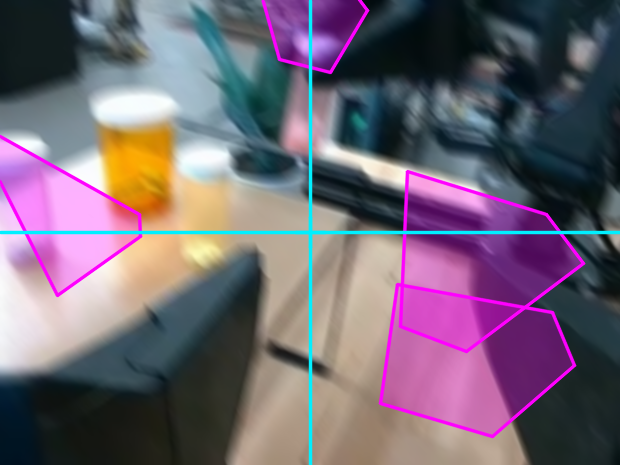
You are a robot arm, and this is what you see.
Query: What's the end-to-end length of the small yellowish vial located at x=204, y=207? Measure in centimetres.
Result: 6.5
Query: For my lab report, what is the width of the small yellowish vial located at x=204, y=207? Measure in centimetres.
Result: 2.5
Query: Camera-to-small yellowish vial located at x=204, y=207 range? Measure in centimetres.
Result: 26.2
